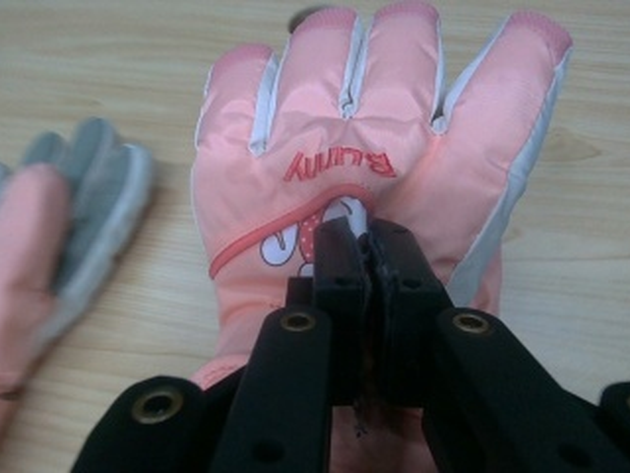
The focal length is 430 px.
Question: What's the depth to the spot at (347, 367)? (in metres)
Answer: The depth is 0.081 metres.

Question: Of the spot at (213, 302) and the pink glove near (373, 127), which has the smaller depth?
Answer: The pink glove near (373, 127), I think.

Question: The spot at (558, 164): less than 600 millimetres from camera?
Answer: Yes

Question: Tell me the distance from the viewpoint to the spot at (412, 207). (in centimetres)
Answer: It's about 11.7 centimetres away.

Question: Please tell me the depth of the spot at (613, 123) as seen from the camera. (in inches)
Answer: Around 10.1 inches.

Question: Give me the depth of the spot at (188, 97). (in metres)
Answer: About 0.300 metres.

